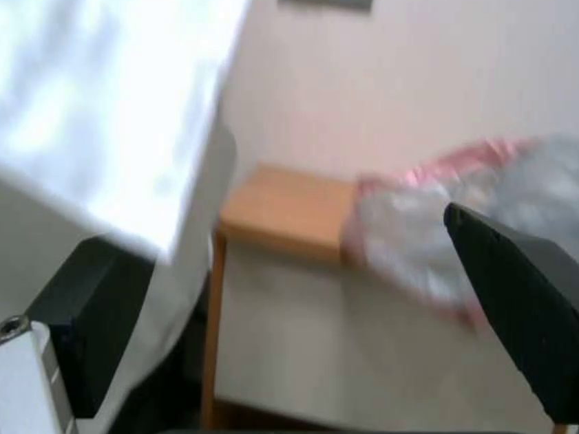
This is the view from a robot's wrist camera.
Estimate the real-world distance between point [257, 66] and point [182, 191]. Tell me briefly. Roughly 59.0 cm.
is point [257, 66] behind point [189, 32] depth-wise yes
Which is more close to camera, point [118, 78] or point [490, 14]? Answer in a sentence. Pretty sure it's point [118, 78].
Tell me: point [182, 191] or point [378, 327], which is nearer the camera? Tell me briefly. Point [182, 191].
How far is point [357, 19] from me, looking through this camera? Tell me briefly. Roughly 61.6 cm from the viewpoint.
how far is it point [189, 32] to point [490, 14]
Answer in a sentence. The distance is about 67.6 cm.
how far is point [378, 327] from point [357, 19] in real life
Tell me briefly. 44.6 cm
